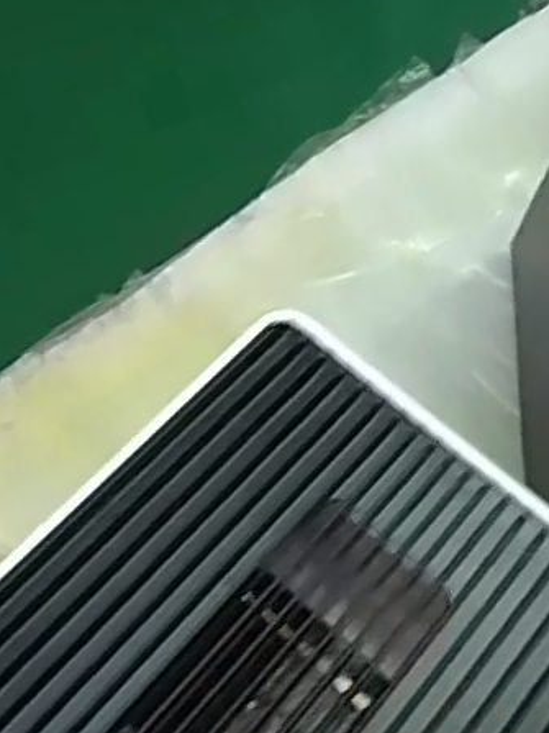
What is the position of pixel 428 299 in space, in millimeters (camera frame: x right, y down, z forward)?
(85, -37, 499)

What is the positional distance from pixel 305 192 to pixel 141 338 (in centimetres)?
12.4

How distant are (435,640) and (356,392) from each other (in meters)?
0.069

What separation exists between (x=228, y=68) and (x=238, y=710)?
701mm

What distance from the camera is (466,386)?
0.474m

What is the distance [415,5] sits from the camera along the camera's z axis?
79.2 cm

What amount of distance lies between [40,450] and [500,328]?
9.69 inches

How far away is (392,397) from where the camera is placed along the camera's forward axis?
256 mm

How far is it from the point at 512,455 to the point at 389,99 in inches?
9.40

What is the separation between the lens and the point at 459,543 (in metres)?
0.240

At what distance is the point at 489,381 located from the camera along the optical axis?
0.477 metres

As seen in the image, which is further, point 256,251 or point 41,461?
point 256,251

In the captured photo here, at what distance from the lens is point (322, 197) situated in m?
0.511

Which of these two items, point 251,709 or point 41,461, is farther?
point 41,461

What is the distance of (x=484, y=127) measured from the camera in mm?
552

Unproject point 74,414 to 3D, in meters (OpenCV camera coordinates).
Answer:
(-0.096, 0.023, 0.456)

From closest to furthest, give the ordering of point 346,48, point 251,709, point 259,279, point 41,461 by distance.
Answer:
point 251,709 → point 41,461 → point 259,279 → point 346,48

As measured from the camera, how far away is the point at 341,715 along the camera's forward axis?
0.220 meters

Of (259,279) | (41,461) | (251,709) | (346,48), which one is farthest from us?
(346,48)

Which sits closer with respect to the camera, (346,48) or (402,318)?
(402,318)

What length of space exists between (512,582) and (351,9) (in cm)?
68.2

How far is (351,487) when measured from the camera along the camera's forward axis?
0.246 m

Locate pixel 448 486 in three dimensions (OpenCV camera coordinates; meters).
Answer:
(0.047, 0.032, 0.245)
